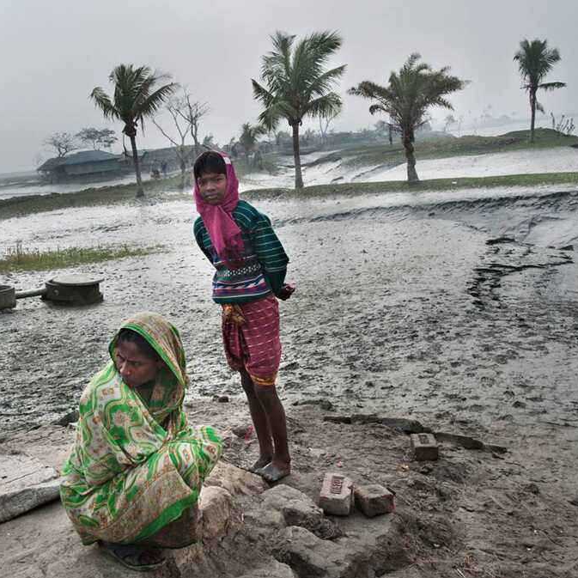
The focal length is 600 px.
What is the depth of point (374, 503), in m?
3.07
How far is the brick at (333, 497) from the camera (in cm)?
307.6
